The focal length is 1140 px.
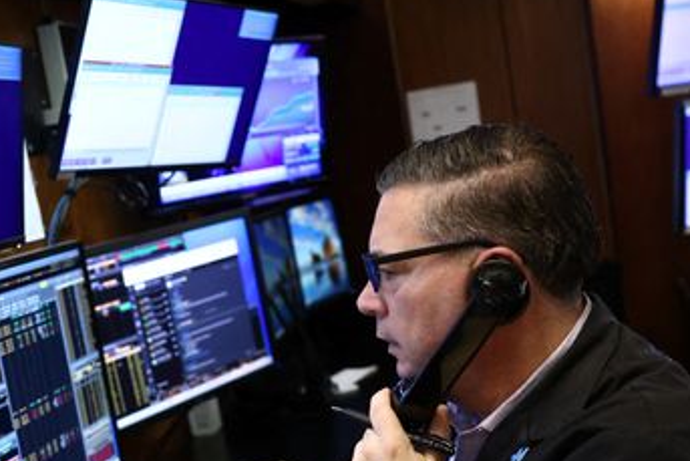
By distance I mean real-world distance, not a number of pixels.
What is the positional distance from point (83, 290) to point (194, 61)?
677mm

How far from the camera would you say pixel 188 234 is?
8.20 feet

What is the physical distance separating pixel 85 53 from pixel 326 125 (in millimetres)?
1905

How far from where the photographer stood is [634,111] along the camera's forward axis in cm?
408

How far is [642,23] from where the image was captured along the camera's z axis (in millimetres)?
4055

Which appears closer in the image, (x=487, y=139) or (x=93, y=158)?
(x=487, y=139)

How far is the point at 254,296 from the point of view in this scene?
2743 millimetres

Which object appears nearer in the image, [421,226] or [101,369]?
[421,226]

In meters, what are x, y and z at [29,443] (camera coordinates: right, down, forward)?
(-0.50, 0.34, 1.77)

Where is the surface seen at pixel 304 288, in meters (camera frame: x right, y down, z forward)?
(-0.12, 0.17, 3.27)

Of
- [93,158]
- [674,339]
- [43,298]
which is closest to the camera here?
[43,298]

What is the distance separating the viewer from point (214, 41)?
255cm

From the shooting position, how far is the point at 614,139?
4.10 metres

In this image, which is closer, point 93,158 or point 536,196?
point 536,196

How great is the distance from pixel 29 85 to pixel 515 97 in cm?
225

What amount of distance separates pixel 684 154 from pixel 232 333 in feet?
5.90

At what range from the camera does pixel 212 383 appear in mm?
2519

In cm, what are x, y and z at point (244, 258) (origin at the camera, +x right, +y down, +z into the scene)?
(-24, 7, 274)

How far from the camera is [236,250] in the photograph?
8.87 ft

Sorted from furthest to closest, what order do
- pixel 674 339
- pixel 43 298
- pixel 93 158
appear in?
pixel 674 339
pixel 93 158
pixel 43 298

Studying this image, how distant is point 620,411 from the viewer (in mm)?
1297

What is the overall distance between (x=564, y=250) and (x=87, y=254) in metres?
1.02

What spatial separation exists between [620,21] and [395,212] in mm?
2789
